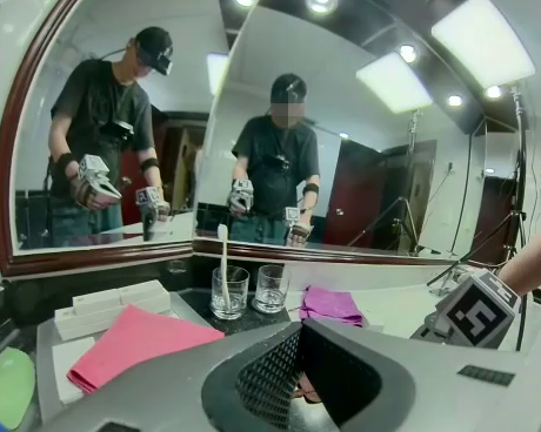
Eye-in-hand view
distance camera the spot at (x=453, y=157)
1052 millimetres
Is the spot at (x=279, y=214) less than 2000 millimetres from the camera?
Yes
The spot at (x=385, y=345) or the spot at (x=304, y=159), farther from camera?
The spot at (x=304, y=159)
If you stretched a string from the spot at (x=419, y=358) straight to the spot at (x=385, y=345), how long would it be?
17 millimetres
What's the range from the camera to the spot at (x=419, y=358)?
37 millimetres
